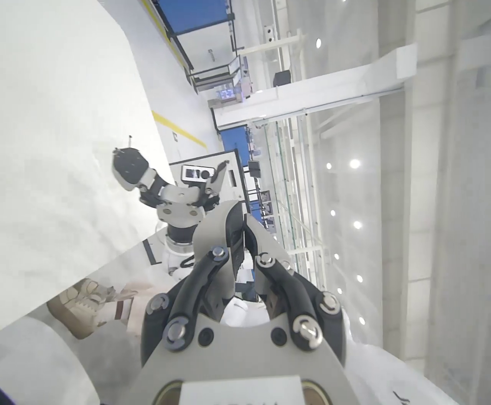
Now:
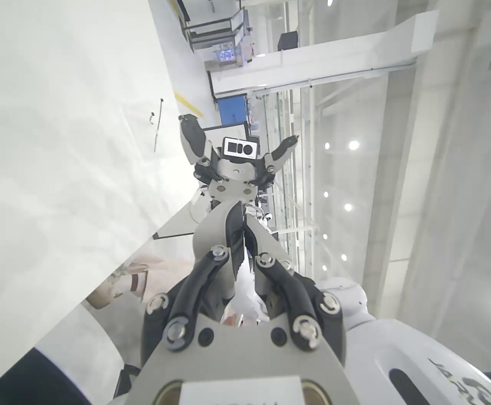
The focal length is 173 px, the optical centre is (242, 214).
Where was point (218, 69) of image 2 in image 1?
[220, 106]
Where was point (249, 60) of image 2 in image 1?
[247, 97]
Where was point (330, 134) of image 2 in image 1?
[331, 155]
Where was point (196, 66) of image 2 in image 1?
[199, 105]
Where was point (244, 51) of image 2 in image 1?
[244, 89]
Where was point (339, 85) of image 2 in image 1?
[334, 110]
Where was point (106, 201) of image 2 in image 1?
[58, 227]
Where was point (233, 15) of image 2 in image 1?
[230, 62]
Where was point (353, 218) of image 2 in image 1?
[364, 235]
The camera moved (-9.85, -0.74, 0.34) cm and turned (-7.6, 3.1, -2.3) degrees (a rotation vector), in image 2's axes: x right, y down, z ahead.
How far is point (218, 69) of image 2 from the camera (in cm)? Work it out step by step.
In image 1: (220, 106)
Lens distortion: small
With the camera's turn undone = (220, 106) rotated by (7.6, -3.1, 2.3) degrees = (213, 69)
Disparity in x = 213 - 218 = -5 px, too small to triangulate
Depth by eye: about 369.0 cm
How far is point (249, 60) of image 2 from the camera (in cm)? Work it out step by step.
In image 1: (247, 97)
Lens distortion: small
With the camera's turn undone = (247, 97) rotated by (7.6, -3.1, 2.3) degrees = (243, 60)
Disparity in x = 243 - 249 = -6 px, too small to triangulate
Depth by eye: about 354.3 cm
